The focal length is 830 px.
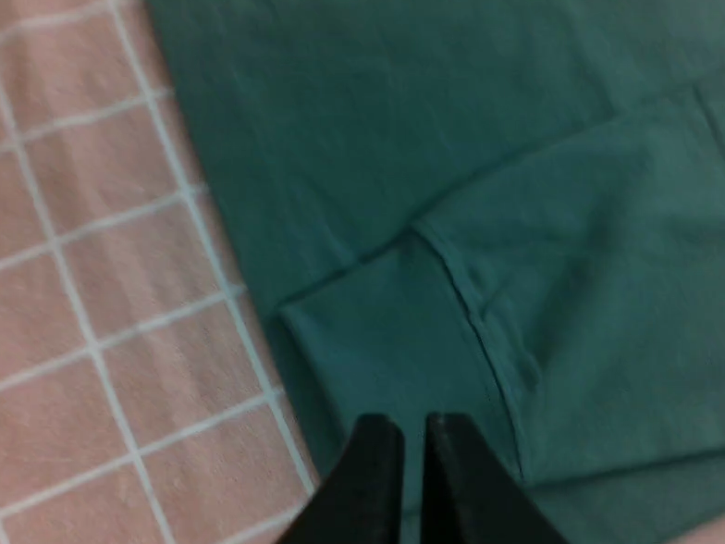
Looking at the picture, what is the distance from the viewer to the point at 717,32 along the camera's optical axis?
1.041ft

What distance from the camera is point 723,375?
0.958 ft

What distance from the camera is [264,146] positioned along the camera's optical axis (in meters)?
0.300

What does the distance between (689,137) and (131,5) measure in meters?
0.213

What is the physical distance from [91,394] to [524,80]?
19.0 centimetres

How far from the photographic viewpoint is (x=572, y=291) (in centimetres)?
29.4

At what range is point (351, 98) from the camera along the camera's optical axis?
30.7cm

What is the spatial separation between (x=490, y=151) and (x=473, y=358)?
7.7 cm

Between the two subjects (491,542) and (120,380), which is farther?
(120,380)

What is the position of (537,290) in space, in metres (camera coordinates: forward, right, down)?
(0.293, 0.062, 0.006)

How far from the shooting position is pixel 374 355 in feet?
0.936

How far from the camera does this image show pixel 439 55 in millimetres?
312

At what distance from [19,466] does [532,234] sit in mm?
189

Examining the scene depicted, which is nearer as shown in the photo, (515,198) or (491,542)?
(491,542)

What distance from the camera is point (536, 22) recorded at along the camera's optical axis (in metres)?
0.315

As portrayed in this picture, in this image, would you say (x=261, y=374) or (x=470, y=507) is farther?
(x=261, y=374)

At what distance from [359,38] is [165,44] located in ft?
0.231

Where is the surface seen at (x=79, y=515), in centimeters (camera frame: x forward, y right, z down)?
(27.5, -9.1, 7.8)

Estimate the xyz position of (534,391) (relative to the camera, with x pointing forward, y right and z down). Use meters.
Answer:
(0.286, 0.059, 0.041)

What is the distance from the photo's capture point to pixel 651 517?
0.283 meters

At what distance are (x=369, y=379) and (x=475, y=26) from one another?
0.139m
